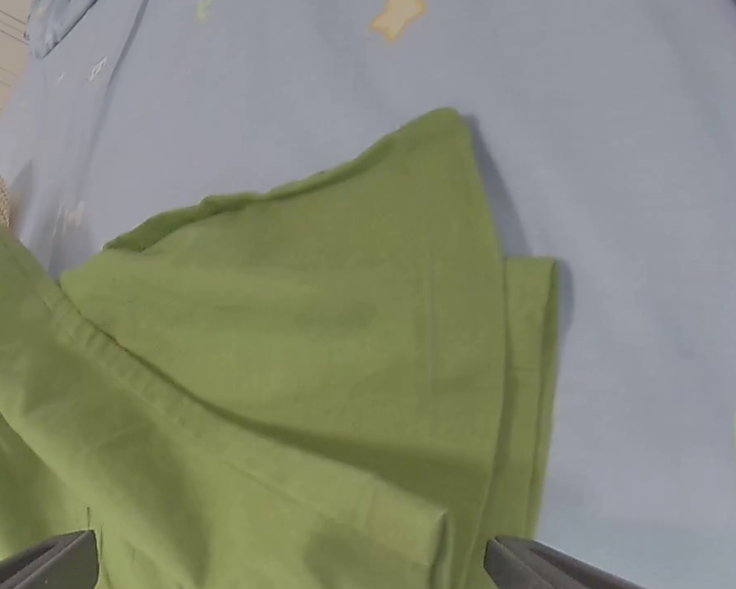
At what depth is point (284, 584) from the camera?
0.121 metres

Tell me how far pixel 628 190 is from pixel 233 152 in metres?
0.190

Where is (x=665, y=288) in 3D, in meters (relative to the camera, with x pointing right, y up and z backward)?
(0.085, 0.003, -0.112)

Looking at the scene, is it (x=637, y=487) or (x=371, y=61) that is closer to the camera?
(x=637, y=487)

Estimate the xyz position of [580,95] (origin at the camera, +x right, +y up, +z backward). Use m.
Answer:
(0.076, 0.070, -0.140)

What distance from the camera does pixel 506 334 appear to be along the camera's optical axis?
0.411 feet

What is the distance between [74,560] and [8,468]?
27.8 centimetres

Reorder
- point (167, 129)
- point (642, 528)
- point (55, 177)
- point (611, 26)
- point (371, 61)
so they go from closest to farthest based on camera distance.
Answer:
point (642, 528) < point (611, 26) < point (371, 61) < point (167, 129) < point (55, 177)

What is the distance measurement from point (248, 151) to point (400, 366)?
15.0cm

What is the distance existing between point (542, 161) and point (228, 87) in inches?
7.97

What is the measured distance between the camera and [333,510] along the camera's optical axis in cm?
12.2

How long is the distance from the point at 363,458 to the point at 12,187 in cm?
72.3

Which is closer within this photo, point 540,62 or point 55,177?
point 540,62

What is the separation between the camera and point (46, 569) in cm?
5.5

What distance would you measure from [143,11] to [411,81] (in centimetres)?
43.3

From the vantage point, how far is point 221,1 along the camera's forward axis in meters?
0.298

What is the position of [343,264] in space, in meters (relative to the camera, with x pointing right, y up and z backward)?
(-0.009, 0.011, -0.157)

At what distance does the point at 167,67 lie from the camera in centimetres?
31.1

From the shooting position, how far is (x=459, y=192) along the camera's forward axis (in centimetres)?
14.5

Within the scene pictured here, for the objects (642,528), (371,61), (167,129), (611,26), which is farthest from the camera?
(167,129)

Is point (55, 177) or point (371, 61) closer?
point (371, 61)

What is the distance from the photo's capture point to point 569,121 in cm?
13.9

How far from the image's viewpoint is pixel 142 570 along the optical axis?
17.1 cm
